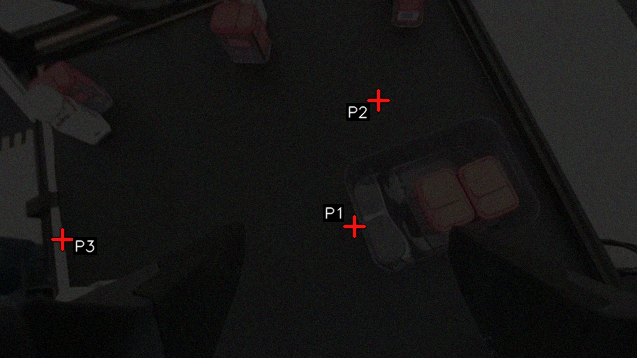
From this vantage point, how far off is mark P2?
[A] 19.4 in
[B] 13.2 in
A
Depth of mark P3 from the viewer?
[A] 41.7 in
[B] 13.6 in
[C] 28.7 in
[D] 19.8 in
D
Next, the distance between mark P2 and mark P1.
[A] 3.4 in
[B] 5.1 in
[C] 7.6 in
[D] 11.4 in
C
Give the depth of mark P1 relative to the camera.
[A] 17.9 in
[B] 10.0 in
A
